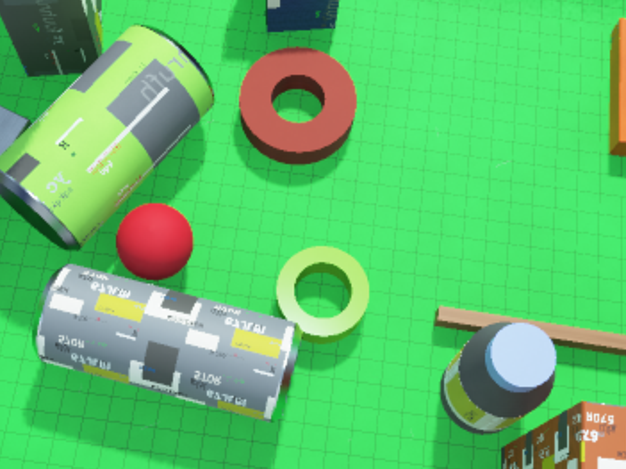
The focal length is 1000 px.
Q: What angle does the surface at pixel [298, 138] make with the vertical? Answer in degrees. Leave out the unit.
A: 90
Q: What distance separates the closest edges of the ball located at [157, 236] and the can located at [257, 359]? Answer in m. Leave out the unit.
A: 0.005
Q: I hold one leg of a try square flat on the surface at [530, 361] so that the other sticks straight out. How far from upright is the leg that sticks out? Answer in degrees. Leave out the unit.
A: 0
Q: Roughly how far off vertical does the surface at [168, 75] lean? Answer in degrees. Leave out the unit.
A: 63
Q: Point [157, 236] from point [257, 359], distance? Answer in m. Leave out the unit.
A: 0.087
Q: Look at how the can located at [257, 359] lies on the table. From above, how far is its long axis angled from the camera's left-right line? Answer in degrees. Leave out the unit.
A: 14
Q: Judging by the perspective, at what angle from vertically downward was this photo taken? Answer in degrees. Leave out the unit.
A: 19
